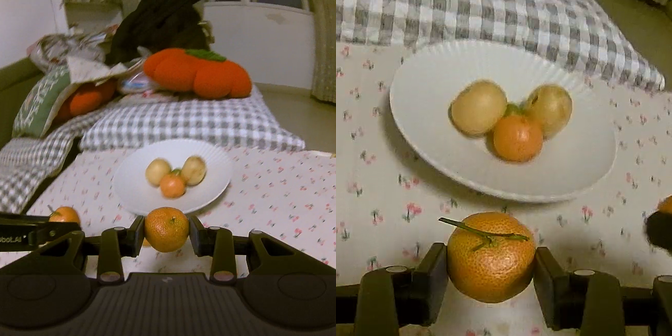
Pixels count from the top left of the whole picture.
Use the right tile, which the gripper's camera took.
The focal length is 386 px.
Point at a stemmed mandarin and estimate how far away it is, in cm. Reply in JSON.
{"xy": [490, 261], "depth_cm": 13.6}
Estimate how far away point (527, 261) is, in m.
0.140
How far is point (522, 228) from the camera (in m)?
0.149
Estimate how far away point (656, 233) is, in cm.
17.8
